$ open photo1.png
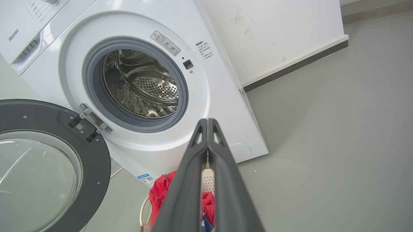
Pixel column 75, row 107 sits 55.8 centimetres from the camera.
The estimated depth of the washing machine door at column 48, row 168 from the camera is 46.2 centimetres.
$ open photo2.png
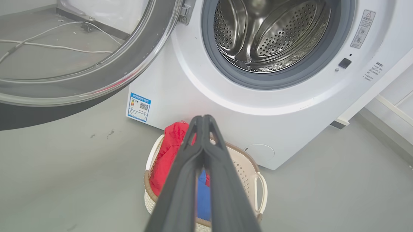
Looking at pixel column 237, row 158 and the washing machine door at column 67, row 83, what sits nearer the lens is the washing machine door at column 67, row 83.
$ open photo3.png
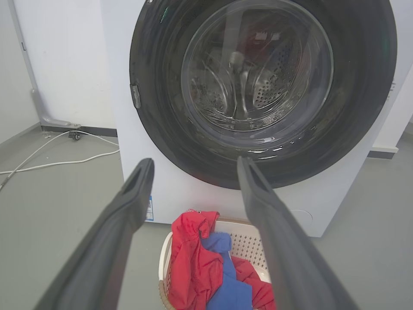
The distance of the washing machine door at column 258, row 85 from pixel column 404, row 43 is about 27.9 centimetres.
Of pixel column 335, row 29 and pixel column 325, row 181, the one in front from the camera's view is pixel column 335, row 29.
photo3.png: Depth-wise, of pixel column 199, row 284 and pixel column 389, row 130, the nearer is pixel column 199, row 284.
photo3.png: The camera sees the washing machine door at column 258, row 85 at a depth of 48.2 centimetres.
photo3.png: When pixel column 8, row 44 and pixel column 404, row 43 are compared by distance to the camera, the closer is pixel column 404, row 43.
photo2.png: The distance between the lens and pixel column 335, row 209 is 73.6 centimetres.
